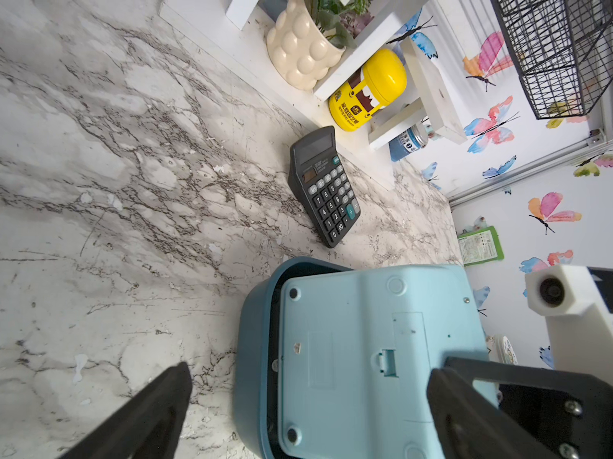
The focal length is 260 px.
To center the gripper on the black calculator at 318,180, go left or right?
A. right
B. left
A

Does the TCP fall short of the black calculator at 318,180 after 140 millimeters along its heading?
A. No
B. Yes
B

